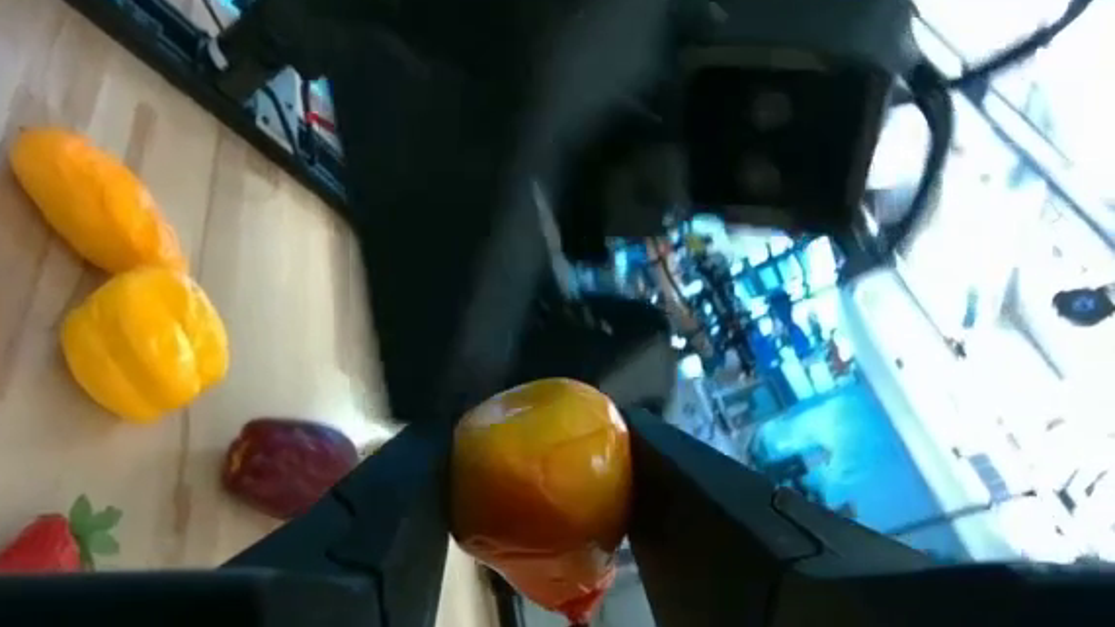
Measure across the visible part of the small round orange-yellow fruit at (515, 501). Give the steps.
Actual size ~ 2.6 cm
Edge pixels: (450, 501), (629, 501)
Size in the image = 629 - 450 = 179 px
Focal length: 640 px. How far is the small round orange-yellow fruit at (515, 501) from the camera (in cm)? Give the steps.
Depth = focal length * actual size / size in the image = 640 * 2.6 / 179 = 9.3 cm
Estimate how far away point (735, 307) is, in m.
4.448
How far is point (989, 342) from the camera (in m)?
3.879
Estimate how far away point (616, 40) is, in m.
0.105
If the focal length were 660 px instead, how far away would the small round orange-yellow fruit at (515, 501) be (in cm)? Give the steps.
Depth = focal length * actual size / size in the image = 660 * 2.6 / 179 = 9.6 cm
